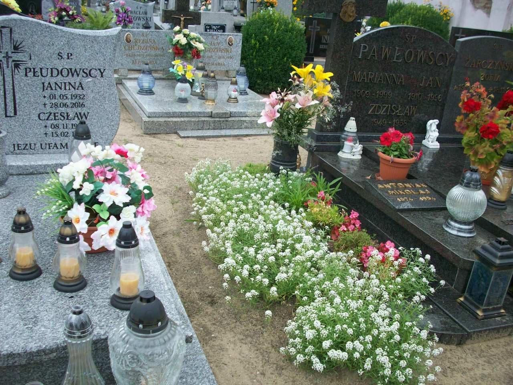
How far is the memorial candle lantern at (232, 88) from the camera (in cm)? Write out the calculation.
Edge pixels: (233, 77), (233, 103)
Actual span ≈ 24.5 cm
Span in pixels = 103 − 77 = 26 px
Focal length ≈ 550 px
Depth = focal length × actual span / span in pixels = 550 × 24.5 / 26 = 518.3 cm
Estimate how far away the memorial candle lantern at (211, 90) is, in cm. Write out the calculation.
Edge pixels: (211, 71), (210, 104)
Actual span ≈ 32.8 cm
Span in pixels = √((211 − 210)² + (104 − 71)²) = 33 px
Depth = focal length × actual span / span in pixels = 550 × 32.8 / 33 = 546.7 cm
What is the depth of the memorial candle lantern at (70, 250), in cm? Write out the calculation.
Edge pixels: (69, 217), (69, 292)
Actual span ≈ 23.1 cm
Span in pixels = 292 − 217 = 75 px
Depth = focal length × actual span / span in pixels = 550 × 23.1 / 75 = 169.4 cm
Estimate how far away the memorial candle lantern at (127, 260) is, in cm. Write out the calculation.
Edge pixels: (127, 221), (127, 310)
Actual span ≈ 30.2 cm
Span in pixels = 310 − 221 = 89 px
Depth = focal length × actual span / span in pixels = 550 × 30.2 / 89 = 186.6 cm
